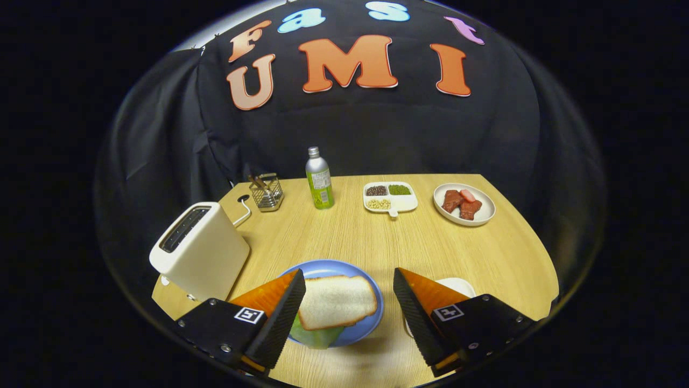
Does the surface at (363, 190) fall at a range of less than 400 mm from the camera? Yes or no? No.
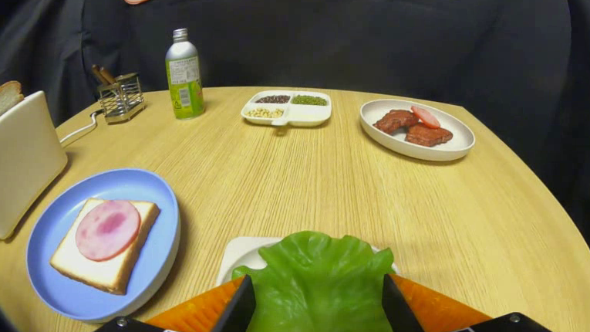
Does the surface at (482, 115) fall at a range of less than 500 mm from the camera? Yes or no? No.
